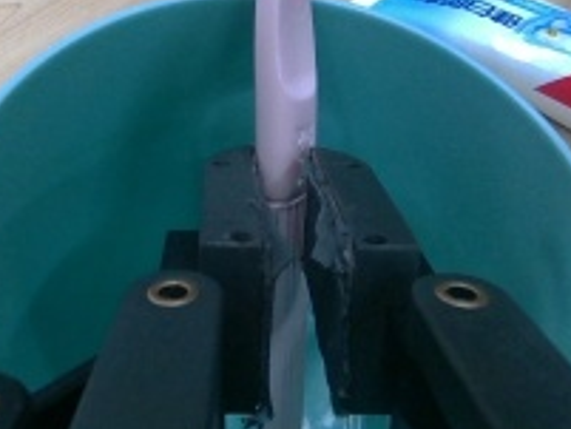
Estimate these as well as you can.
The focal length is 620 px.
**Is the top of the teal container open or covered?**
Open at the top

**camera to the spot at pixel column 487, row 336 longer than camera to the spot at pixel column 458, row 140? Answer yes or no.**
no

**Can you tell how far the spot at pixel column 151, row 112 is from the camera? Reply in plain English.**
It's about 96 mm away.

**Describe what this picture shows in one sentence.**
A black gripper holds a pale pink handle, likely a toothbrush, inside a round teal container, with a blue, white and red package lying behind it.

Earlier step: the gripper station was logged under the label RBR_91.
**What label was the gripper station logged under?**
The gripper station was logged under RBR_91.

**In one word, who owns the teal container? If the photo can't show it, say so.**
Unknown

